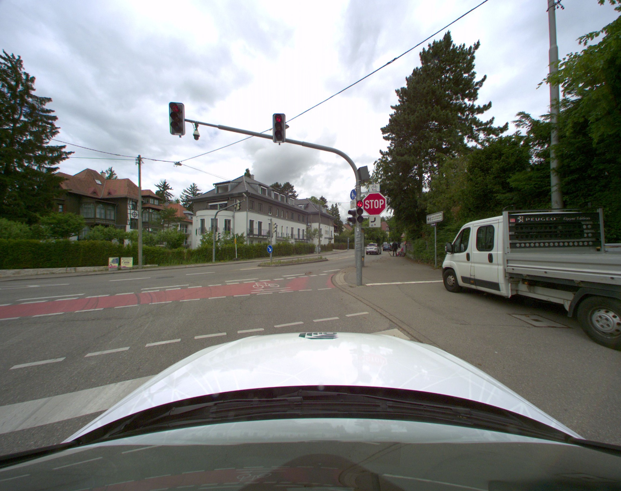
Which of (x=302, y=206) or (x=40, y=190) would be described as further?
(x=302, y=206)

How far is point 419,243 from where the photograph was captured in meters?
16.9

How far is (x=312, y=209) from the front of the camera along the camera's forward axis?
6109cm

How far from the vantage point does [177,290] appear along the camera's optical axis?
823cm

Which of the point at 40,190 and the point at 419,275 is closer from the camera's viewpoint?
the point at 419,275

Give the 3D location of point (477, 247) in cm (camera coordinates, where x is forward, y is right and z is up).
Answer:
(605, 423, -9)

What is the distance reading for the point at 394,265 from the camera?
15379 mm

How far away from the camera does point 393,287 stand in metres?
8.34

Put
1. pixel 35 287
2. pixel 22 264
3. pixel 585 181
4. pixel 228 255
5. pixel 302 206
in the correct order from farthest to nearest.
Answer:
pixel 302 206
pixel 228 255
pixel 22 264
pixel 35 287
pixel 585 181

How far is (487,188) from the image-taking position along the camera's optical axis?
9.03 meters

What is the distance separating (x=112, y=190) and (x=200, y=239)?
84.8 ft

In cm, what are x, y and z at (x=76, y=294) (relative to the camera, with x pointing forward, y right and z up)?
(799, -819, -169)

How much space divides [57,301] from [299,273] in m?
8.81

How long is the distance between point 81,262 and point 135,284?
15161 millimetres

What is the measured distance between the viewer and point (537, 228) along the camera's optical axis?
585cm

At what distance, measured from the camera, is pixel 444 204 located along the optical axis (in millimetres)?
12979

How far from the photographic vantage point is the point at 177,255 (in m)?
23.6

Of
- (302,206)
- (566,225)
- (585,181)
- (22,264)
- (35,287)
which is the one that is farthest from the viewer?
(302,206)

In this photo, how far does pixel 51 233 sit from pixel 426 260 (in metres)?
36.6

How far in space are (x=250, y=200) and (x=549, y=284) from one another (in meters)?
36.3

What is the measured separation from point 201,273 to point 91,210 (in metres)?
40.7

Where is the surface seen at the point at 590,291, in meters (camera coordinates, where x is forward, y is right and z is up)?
(3.48, 4.13, -0.70)

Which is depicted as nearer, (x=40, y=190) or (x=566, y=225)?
(x=566, y=225)
